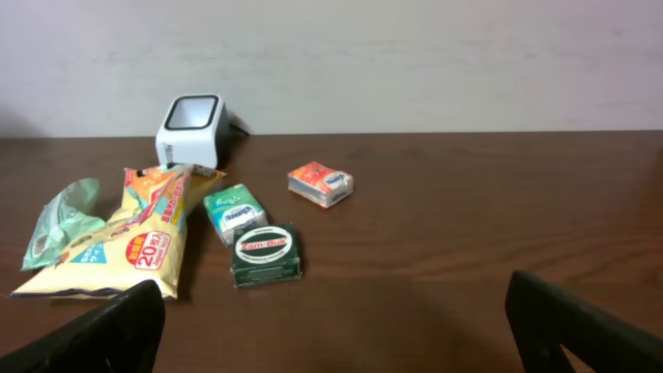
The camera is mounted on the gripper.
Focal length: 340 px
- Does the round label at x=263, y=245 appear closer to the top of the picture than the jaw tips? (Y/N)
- Y
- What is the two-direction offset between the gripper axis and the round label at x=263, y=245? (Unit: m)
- Left 0.064m / down 0.117m
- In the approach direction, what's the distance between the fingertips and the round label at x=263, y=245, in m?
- 0.201m
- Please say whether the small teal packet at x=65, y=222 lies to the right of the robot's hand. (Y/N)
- N
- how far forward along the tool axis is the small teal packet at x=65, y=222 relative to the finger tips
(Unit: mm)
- 224mm
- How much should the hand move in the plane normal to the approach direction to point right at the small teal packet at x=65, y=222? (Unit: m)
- Left 0.273m / down 0.107m
